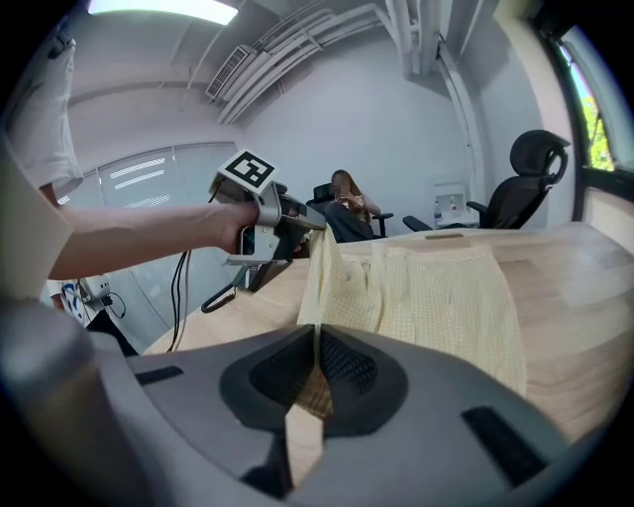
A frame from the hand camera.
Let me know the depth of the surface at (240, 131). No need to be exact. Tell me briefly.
Roughly 2.2 meters from the viewpoint.
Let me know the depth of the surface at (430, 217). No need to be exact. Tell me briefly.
Roughly 1.4 meters from the viewpoint.
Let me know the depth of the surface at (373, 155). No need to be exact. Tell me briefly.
Roughly 1.5 meters from the viewpoint.
